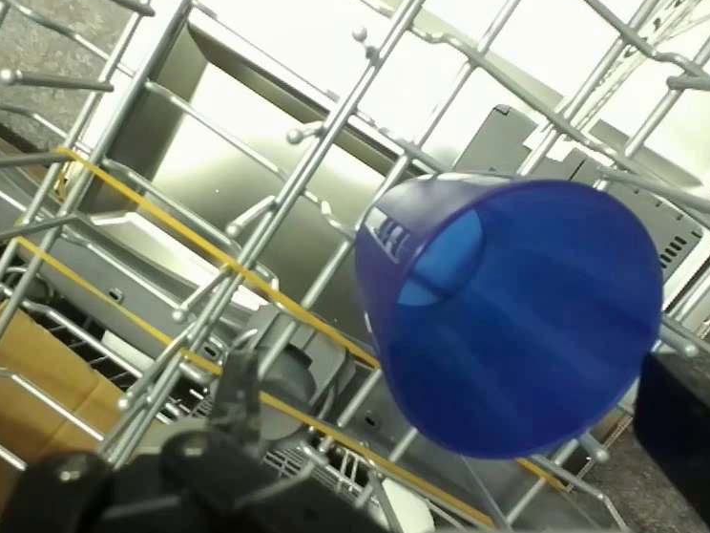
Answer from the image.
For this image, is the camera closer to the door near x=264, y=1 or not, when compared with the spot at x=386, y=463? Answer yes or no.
no
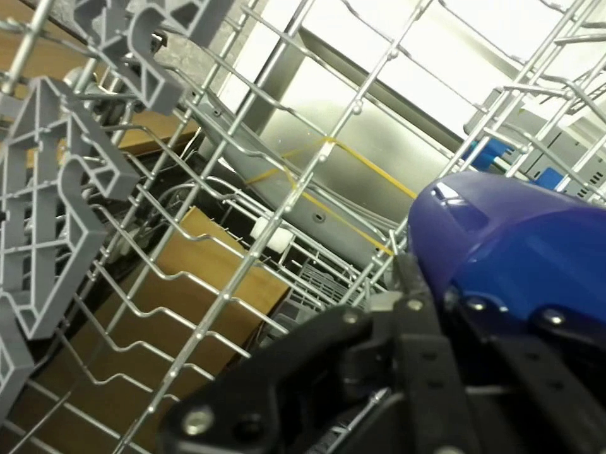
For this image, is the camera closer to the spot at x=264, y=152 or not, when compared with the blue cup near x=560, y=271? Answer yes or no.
no
